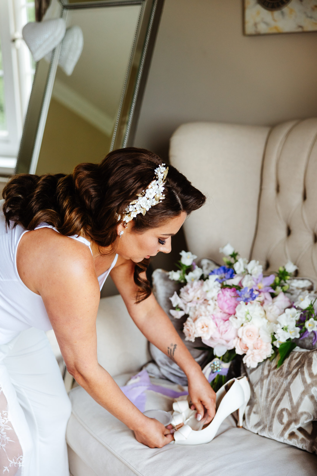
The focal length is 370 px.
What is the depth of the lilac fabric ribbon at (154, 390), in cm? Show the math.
Edges: (131, 377), (185, 399)
True size across the line of sight ≈ 22.4 cm
Size in the image = sqrt((185 - 131)^2 + (399 - 377)^2) = 58 px
Distance from the camera = focal length * true size / size in the image = 370 * 22.4 / 58 = 142.9 cm
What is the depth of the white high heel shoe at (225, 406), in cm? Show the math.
Edges: (175, 443), (245, 376)
True size across the line of sight ≈ 30.8 cm
Size in the image = sqrt((245 - 175)^2 + (443 - 376)^2) = 97 px
Distance from the camera = focal length * true size / size in the image = 370 * 30.8 / 97 = 117.5 cm
